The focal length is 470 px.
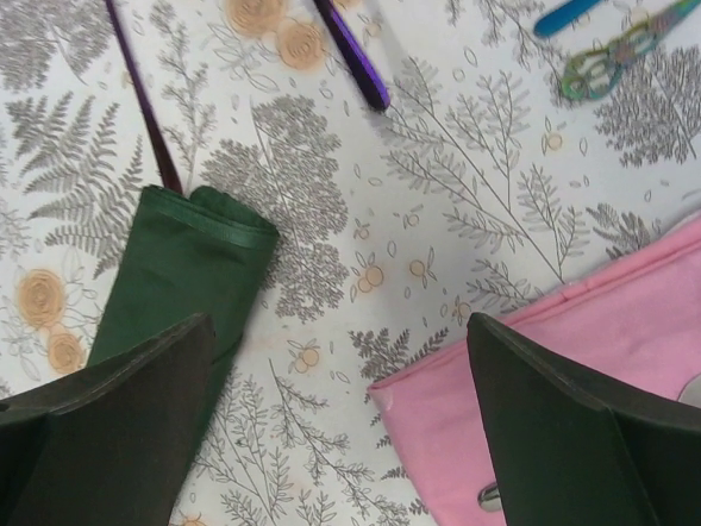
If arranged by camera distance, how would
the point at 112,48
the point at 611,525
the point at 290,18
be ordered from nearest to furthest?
the point at 611,525, the point at 290,18, the point at 112,48

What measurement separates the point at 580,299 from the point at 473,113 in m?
0.11

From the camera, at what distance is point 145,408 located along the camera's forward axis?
99 mm

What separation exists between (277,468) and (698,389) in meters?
0.22

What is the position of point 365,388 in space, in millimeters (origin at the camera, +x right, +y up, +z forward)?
(9, -70, 263)

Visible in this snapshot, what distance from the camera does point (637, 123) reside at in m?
0.23

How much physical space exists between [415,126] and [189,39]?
0.15 metres

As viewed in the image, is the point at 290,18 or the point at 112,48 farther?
the point at 112,48

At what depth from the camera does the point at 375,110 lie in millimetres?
263

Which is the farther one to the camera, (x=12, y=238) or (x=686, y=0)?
(x=12, y=238)

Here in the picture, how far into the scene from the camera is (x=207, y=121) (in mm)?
285

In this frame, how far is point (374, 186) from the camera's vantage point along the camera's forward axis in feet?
0.86

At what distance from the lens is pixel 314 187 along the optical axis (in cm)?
27.0

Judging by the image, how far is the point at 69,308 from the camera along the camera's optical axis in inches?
12.00

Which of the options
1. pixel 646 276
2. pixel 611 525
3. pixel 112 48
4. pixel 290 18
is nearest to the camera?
pixel 611 525

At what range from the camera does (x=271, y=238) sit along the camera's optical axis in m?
0.25

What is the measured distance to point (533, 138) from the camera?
245 mm

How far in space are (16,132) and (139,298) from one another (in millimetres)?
162

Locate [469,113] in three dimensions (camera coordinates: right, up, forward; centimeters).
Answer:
(6.4, 8.0, 25.2)

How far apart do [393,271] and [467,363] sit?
62mm

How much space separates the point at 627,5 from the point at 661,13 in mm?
16

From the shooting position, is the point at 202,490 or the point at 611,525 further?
the point at 202,490

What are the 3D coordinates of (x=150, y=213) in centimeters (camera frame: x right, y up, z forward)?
(-11.1, 2.7, 25.6)
